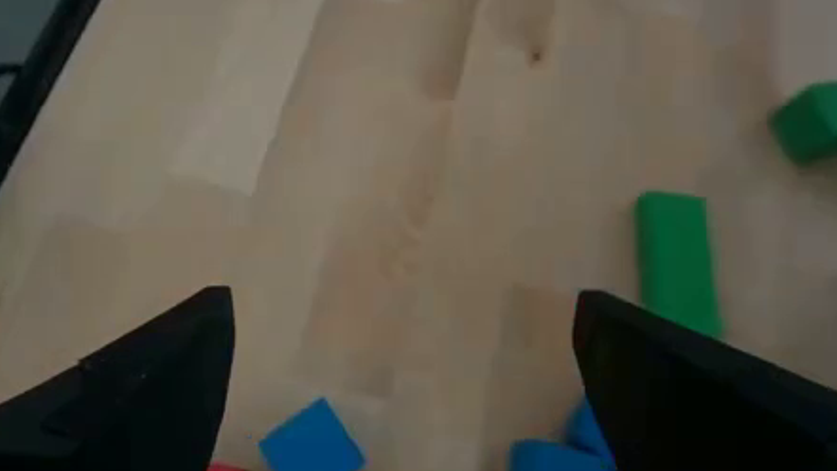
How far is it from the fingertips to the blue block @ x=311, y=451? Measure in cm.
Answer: 14.4 cm from the fingertips.
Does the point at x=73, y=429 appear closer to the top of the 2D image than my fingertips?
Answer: No.
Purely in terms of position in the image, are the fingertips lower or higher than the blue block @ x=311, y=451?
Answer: In the image, the fingertips appear higher than the blue block @ x=311, y=451.
